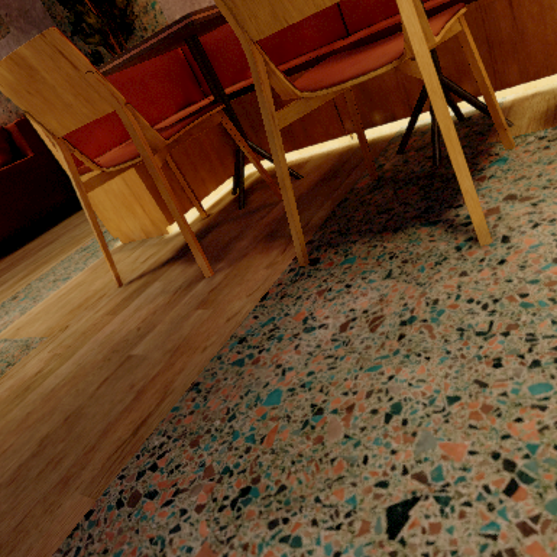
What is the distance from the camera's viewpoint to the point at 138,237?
258 cm

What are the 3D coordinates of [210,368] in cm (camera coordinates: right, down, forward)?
(-16, 22, 117)

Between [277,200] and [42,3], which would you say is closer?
[277,200]

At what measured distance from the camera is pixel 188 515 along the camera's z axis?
80 centimetres

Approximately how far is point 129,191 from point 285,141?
87 cm

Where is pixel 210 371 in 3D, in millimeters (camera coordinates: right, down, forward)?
(-160, 227, 1159)

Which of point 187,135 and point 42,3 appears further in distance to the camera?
point 42,3

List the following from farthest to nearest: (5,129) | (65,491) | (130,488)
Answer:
(5,129) → (65,491) → (130,488)

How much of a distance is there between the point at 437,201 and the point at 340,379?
0.73m

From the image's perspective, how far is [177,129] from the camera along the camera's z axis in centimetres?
171

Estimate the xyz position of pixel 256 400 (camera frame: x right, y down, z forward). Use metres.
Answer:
(-0.04, 0.26, 0.98)

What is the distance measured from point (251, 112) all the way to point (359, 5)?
2.56 ft

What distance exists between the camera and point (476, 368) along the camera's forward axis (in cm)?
77

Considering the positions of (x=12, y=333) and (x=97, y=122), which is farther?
(x=97, y=122)

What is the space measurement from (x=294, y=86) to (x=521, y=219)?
0.69m

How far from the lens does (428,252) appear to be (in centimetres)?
115

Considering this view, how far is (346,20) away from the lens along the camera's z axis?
96.2 inches

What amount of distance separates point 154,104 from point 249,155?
1.21 meters

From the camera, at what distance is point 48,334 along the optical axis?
1930 millimetres

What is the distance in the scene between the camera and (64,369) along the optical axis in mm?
1570

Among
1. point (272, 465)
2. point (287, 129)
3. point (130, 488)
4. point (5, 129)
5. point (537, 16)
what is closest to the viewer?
point (272, 465)

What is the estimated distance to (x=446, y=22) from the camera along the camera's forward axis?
111cm

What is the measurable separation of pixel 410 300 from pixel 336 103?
5.20ft
